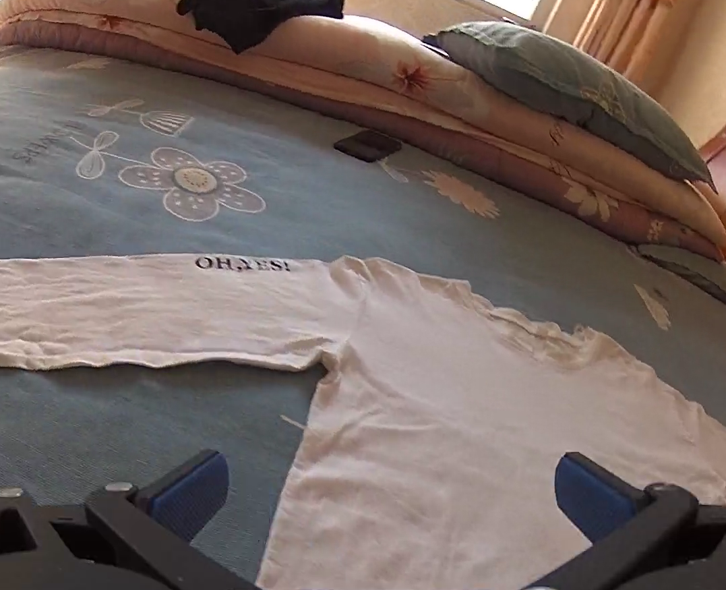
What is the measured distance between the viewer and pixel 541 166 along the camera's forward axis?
3.335 feet

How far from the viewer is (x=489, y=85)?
0.958 metres

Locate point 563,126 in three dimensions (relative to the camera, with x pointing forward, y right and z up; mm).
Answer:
(979, 425, 370)

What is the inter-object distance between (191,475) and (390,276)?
418 millimetres

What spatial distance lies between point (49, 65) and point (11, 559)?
1.059m

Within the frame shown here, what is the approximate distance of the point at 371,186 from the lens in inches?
28.45

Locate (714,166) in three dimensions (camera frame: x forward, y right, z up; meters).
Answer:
(1.433, 1.241, 0.492)

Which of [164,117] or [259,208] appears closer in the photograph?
[259,208]

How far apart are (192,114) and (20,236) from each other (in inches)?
16.63

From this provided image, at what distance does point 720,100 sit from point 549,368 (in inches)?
79.35

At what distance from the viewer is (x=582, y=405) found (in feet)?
1.537

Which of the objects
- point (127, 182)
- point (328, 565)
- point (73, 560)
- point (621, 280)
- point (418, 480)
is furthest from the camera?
point (621, 280)

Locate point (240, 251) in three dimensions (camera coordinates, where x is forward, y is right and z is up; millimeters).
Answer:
(475, -118, 43)

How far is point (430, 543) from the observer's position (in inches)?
11.18

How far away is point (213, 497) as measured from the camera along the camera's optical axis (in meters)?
0.121

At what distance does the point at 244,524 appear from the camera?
25.6 centimetres

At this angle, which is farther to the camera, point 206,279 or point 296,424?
point 206,279

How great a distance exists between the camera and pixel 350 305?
454mm

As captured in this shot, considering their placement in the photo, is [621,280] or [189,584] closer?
[189,584]

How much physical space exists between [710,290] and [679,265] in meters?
0.130

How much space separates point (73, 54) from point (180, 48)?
269mm

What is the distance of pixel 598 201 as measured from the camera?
1.044 meters

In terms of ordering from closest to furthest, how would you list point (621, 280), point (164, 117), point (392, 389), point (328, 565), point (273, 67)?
point (328, 565) < point (392, 389) < point (164, 117) < point (621, 280) < point (273, 67)
